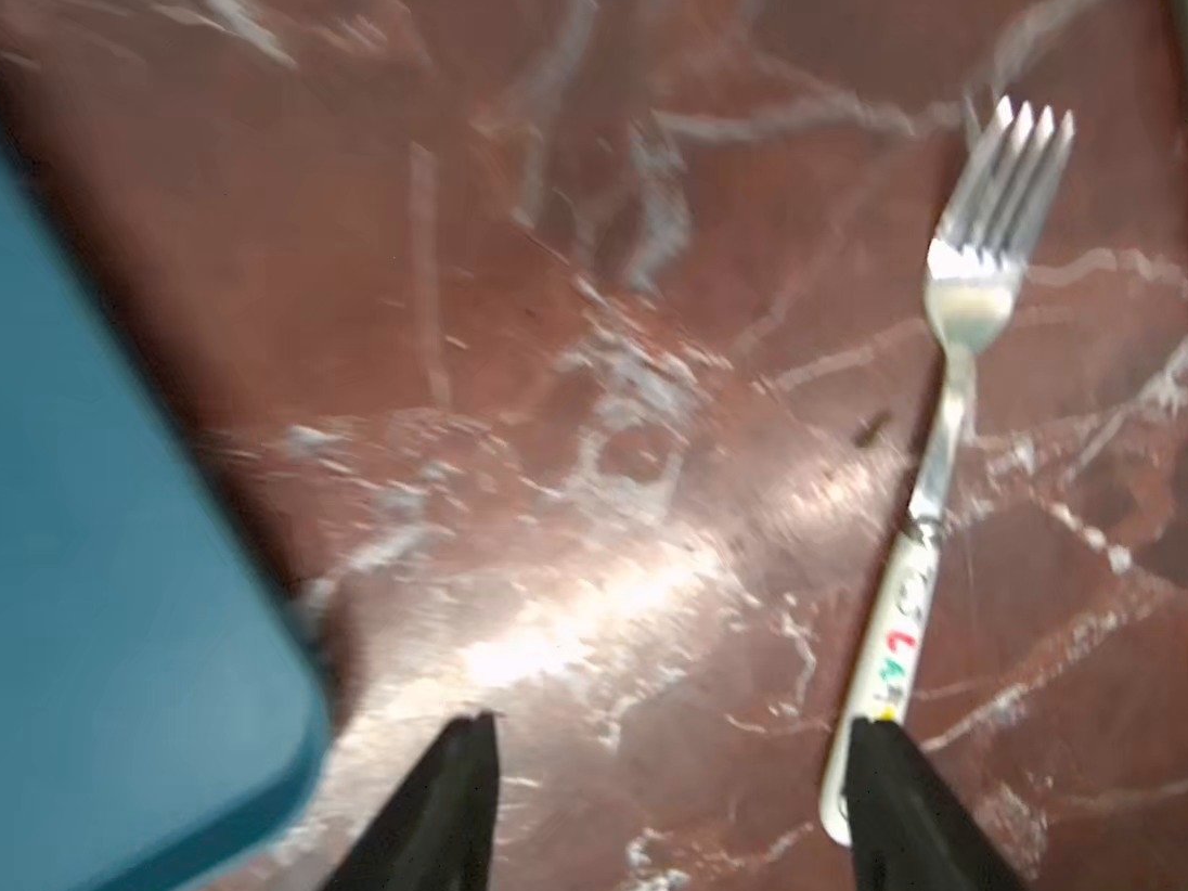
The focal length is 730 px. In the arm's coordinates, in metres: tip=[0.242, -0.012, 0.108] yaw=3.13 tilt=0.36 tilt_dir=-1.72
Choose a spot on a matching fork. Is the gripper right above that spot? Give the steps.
Matching fork: at (996, 212)
Going straight down, the gripper lands at: (651, 508)
Gap right in the picture ~ 0.084 m
Gap up in the picture ~ 0.072 m
Picture right, in the arm's axes = (cos(yaw), sin(yaw)) = (cos(3.13), sin(3.13)) = (-1.000, 0.012)
Picture up, in the arm's axes = (-sin(yaw), cos(yaw)) = (-0.012, -1.000)
Move = gap right * picture right + gap up * picture up = 0.084 * (-1.000, 0.012) + 0.072 * (-0.012, -1.000) = (-0.085, -0.071) m
Goal = tip + move = (0.242, -0.012) + (-0.085, -0.071) = (0.157, -0.083) m
Distance to move = sqrt((-0.085)**2 + (-0.071)**2) = 0.111 m
Lined up (within 0.02 m)? 0.111 >= 0.02, so no
